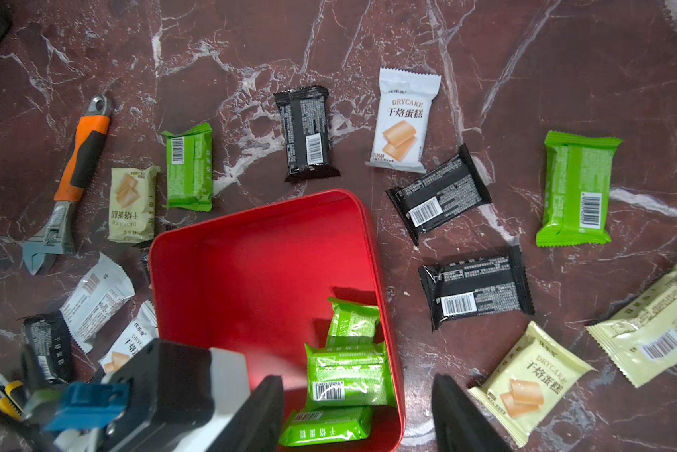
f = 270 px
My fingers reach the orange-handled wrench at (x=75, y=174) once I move 31.1 centimetres to the left, 1.2 centimetres up and 22.6 centimetres forward.
